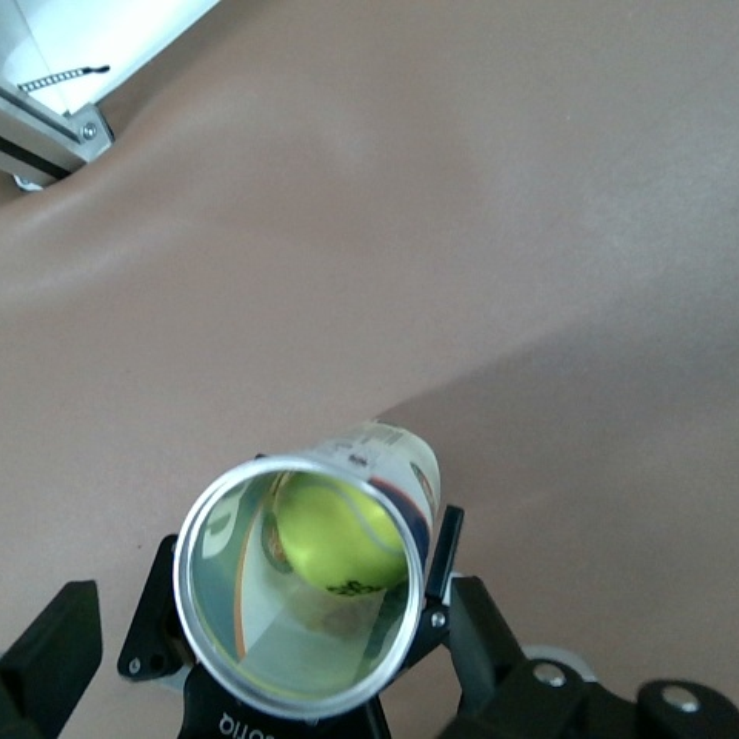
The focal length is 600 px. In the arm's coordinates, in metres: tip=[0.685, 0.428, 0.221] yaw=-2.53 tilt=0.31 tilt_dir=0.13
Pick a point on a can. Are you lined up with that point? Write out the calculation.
Can: at (302, 645)
Where the gripper would land: (307, 556)
Offset right in the picture ~ 0.000 m
Offset up in the picture ~ -0.026 m
Picture right, in the arm's axes = (cos(yaw), sin(yaw)) = (cos(-2.53), sin(-2.53)) = (-0.819, -0.574)
Picture up, in the arm's axes = (-sin(yaw), cos(yaw)) = (0.574, -0.819)
Move = offset right * picture right + offset up * picture up = 0.000 * (-0.819, -0.574) + (-0.026) * (0.574, -0.819) = (-0.015, 0.021) m
Target = tip + move = (0.685, 0.428) + (-0.015, 0.021) = (0.670, 0.449) m
Distance to move = sqrt((-0.015)**2 + 0.021**2) = 0.026 m
Lined up (within 0.02 m)? 0.026 >= 0.02, so no
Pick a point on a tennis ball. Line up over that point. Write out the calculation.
Tennis ball: at (339, 539)
Where the gripper would land: (307, 556)
Offset right in the picture ~ 0.010 m
Offset up in the picture ~ 0.006 m
Picture right, in the arm's axes = (cos(yaw), sin(yaw)) = (cos(-2.53), sin(-2.53)) = (-0.819, -0.574)
Picture up, in the arm's axes = (-sin(yaw), cos(yaw)) = (0.574, -0.819)
Move = offset right * picture right + offset up * picture up = 0.010 * (-0.819, -0.574) + 0.006 * (0.574, -0.819) = (-0.005, -0.011) m
Target = tip + move = (0.685, 0.428) + (-0.005, -0.011) = (0.680, 0.417) m
Distance to move = sqrt((-0.005)**2 + (-0.011)**2) = 0.012 m
Already lined up (within 0.02 m)? 0.012 < 0.02, so yes
